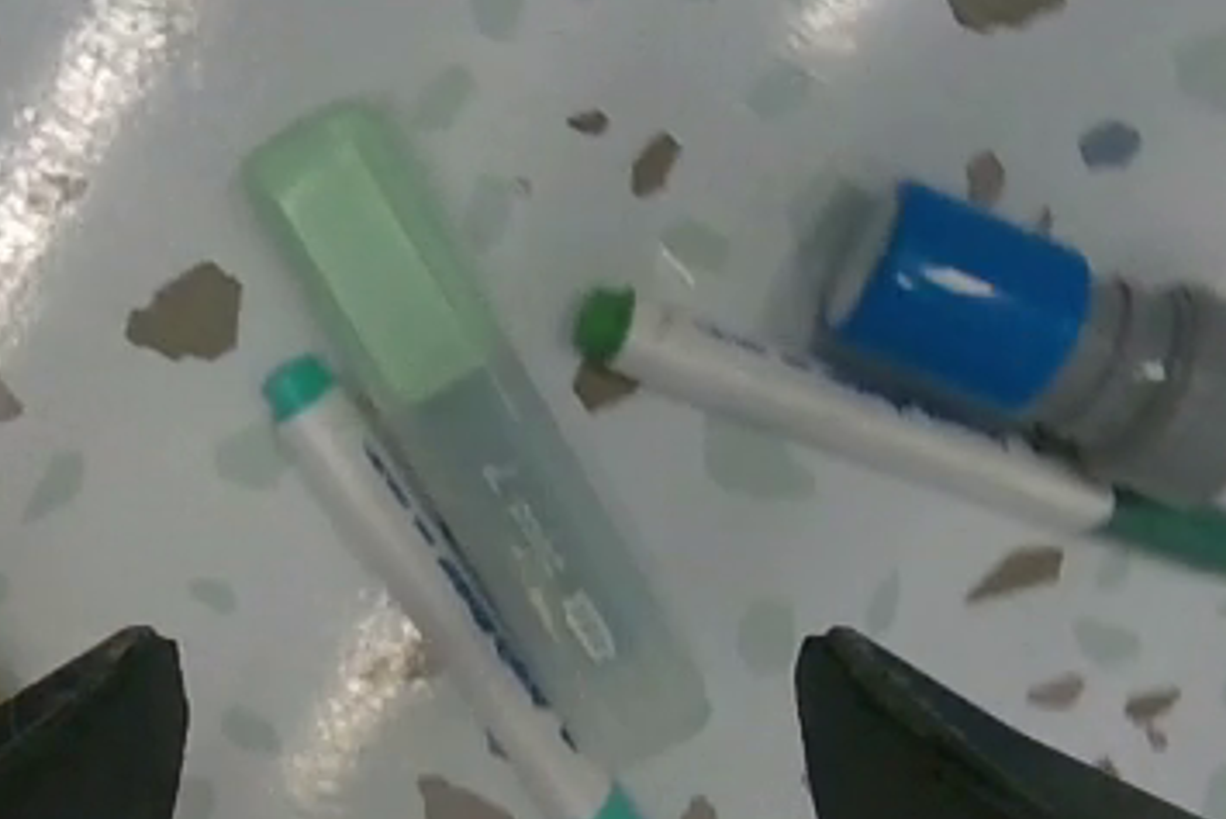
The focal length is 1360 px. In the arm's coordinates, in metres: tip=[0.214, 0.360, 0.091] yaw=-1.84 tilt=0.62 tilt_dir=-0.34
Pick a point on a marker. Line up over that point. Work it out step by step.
Marker: at (388, 530)
Where the gripper would land: (465, 496)
Gap right in the image ≈ -0.012 m
Gap up in the image ≈ -0.008 m
Image right, in the arm's axes = (cos(yaw), sin(yaw)) = (cos(-1.84), sin(-1.84)) = (-0.266, -0.964)
Image up, in the arm's axes = (-sin(yaw), cos(yaw)) = (0.964, -0.266)
Move = gap right × image right + gap up × image up = -0.012 × (-0.266, -0.964) + (-0.008) × (0.964, -0.266) = (-0.005, 0.014) m
New position = tip + move = (0.214, 0.360) + (-0.005, 0.014) = (0.209, 0.374) m
Length of the move = √((-0.005)² + 0.014²) = 0.015 m
Lined up already (within 0.02 m)? 0.015 < 0.02, so yes
